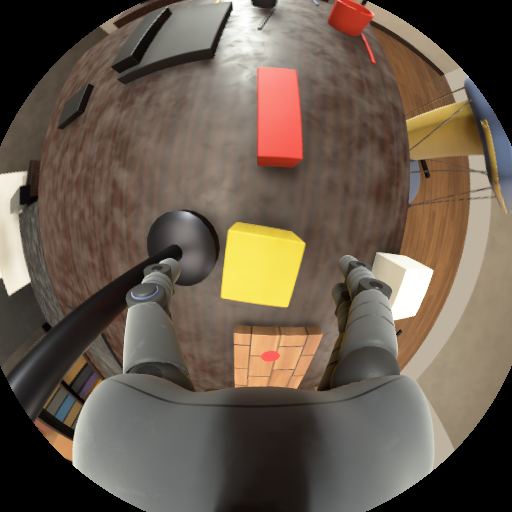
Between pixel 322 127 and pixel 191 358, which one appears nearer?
pixel 322 127

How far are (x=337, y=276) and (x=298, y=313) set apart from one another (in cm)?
9.3

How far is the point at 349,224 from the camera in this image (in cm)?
22.7

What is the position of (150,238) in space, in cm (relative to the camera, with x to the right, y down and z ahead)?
(-14.7, -2.4, 20.1)

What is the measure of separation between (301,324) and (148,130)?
0.43 metres

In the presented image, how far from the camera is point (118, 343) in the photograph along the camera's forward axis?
331mm

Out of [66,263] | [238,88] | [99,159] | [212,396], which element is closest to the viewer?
[212,396]

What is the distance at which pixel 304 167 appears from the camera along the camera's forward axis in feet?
0.67

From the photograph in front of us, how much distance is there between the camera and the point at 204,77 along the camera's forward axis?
150mm

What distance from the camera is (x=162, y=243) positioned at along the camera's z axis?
0.20 metres

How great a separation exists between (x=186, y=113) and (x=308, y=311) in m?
0.39

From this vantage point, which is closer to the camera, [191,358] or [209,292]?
[209,292]

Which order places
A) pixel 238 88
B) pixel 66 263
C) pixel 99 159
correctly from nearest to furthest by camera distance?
pixel 238 88 < pixel 99 159 < pixel 66 263

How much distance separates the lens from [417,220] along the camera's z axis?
0.93m

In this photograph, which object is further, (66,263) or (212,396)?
(66,263)

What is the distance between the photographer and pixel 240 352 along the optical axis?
0.910 ft

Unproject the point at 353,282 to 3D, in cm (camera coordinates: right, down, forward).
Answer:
(6.7, 1.8, 10.1)

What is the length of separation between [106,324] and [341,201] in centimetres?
29.4

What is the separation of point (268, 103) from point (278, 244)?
16.5cm

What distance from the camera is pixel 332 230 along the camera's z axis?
0.23m

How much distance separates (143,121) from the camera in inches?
6.73

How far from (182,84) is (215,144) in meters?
0.15

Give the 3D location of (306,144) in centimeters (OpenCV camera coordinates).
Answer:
(7.1, -15.6, 19.2)
